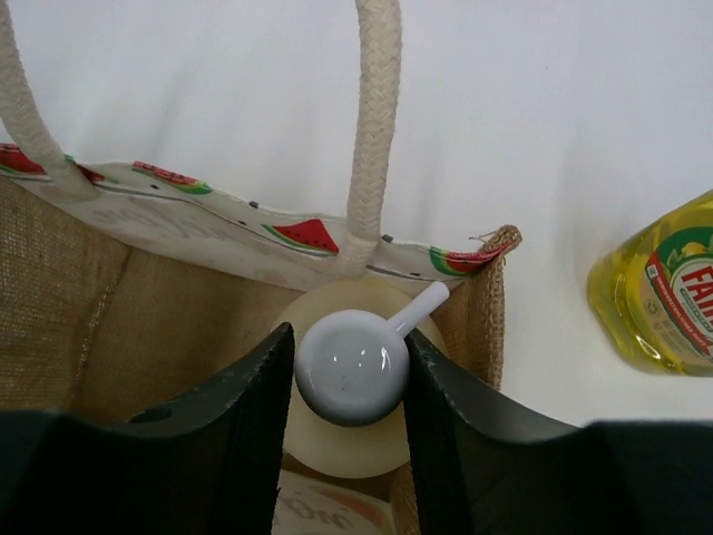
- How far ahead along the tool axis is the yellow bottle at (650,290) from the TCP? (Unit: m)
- 0.061 m
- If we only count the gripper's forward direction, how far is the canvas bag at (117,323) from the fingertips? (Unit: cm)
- 7.3 cm
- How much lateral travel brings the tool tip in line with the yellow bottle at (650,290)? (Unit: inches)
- right by 6.4 in
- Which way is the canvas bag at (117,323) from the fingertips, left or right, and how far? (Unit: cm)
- left by 14.9 cm
